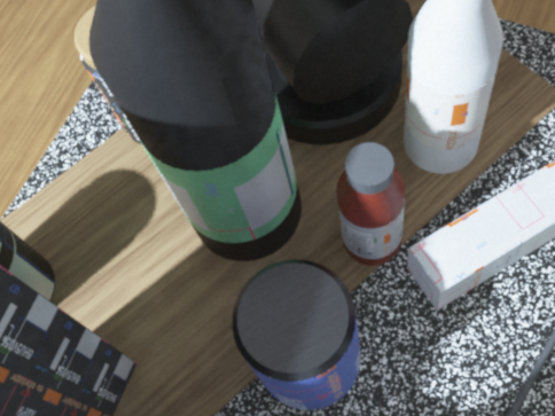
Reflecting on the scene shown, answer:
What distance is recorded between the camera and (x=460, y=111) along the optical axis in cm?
49.4

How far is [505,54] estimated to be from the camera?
0.616 meters

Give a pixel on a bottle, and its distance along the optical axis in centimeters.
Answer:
(454,48), 44.0 centimeters

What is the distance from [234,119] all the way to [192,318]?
0.213 meters

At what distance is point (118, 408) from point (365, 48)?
1.027ft

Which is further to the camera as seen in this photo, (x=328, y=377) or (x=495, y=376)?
(x=495, y=376)

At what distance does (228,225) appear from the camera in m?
0.504

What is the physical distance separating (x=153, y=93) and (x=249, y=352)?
0.162m

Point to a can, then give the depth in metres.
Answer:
(298, 332), 0.429 metres

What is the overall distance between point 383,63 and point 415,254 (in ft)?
0.483

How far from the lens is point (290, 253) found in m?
0.568

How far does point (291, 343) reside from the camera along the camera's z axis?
42.7 centimetres

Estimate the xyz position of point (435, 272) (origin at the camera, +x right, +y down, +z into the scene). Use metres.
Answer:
(0.109, 0.044, 0.503)

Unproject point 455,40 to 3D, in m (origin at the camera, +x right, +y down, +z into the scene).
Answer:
(0.108, -0.101, 0.436)

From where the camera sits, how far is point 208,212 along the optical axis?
48.7 centimetres

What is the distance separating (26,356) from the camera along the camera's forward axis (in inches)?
15.76

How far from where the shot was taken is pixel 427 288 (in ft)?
1.729
